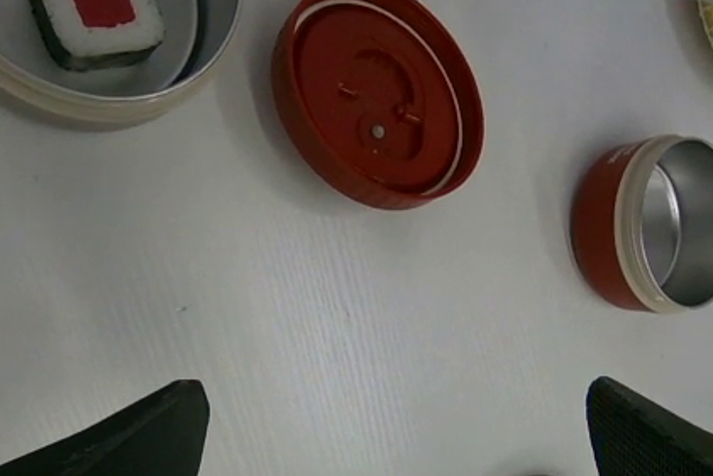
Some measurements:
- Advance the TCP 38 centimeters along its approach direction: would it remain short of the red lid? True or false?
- false
